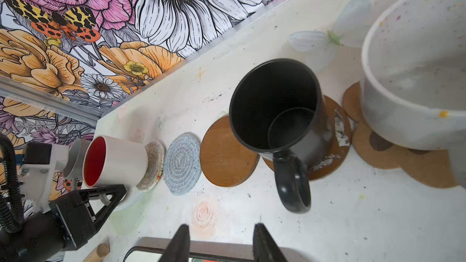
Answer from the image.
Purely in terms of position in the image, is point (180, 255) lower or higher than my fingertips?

Lower

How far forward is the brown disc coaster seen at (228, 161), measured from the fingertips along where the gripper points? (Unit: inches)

Roughly 6.5 in

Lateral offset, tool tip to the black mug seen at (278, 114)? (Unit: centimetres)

Right 7.9 cm

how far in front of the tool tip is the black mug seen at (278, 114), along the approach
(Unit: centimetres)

Roughly 15.9 cm

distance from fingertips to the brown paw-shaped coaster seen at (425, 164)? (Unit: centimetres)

Roughly 19.8 cm

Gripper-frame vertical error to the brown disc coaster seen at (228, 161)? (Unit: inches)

Down 3.0 in

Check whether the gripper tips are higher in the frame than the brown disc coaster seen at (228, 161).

No

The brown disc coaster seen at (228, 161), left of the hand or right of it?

Right

